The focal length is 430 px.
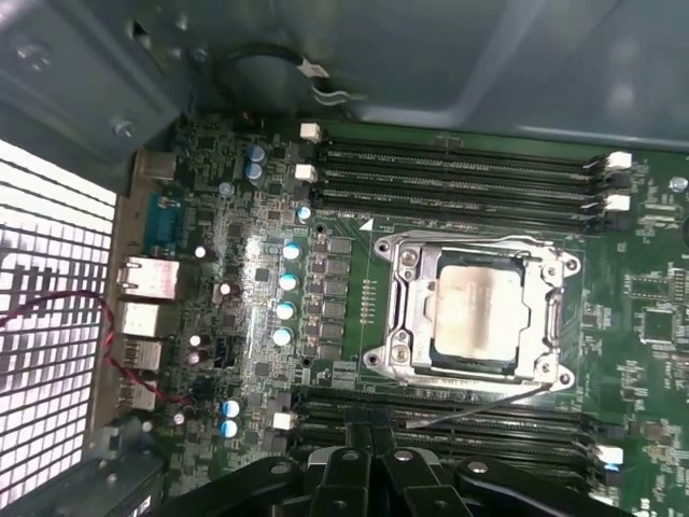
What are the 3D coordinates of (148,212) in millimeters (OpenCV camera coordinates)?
(-95, -25, 206)

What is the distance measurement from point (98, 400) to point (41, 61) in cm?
13.3

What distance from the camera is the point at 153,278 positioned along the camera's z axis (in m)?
0.19

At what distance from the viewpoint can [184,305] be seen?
21.4cm

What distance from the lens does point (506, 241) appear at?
214mm

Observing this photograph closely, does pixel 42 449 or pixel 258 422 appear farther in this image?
pixel 258 422

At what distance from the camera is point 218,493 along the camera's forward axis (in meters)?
0.10

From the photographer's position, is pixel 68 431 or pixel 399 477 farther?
pixel 68 431

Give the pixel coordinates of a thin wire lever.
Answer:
(457,416)

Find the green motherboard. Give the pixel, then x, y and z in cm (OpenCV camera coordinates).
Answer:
(258, 259), at (-4.3, -0.2, 21.7)

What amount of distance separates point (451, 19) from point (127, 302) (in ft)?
0.56

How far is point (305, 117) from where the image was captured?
22.3 cm

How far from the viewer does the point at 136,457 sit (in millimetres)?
199

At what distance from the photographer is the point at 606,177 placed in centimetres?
20.4

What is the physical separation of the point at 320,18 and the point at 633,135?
165mm

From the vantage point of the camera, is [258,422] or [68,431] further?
[258,422]

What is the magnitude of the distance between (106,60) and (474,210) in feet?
0.55

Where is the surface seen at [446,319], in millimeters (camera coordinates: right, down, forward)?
(49, 27, 205)

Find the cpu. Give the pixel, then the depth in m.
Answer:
(476, 316), 0.205 m

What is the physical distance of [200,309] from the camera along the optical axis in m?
0.21
